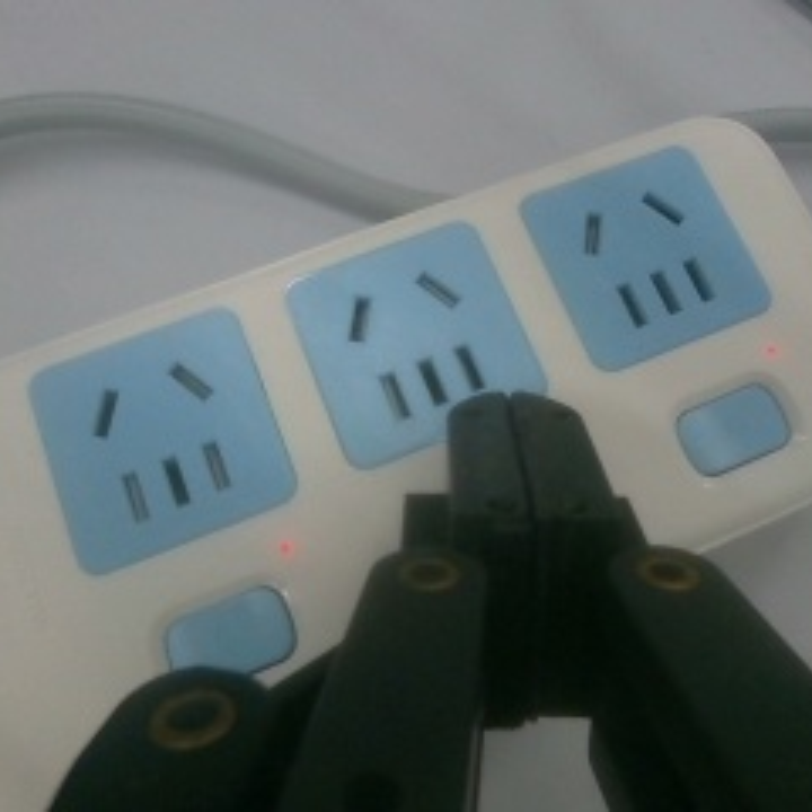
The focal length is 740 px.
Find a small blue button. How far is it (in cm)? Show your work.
Position in the image: (735, 431)
Opposite edges: (684, 451), (781, 409)
Apparent size = √((781 - 684)² + (451 - 409)²) = 106 px
Actual size ≈ 1.8 cm
Depth = focal length × actual size / apparent size = 740 × 1.8 / 106 = 12.6 cm
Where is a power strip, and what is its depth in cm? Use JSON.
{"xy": [116, 509], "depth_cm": 11.1}
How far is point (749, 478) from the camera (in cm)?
11.7
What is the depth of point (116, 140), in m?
0.162
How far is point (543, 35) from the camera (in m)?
0.175
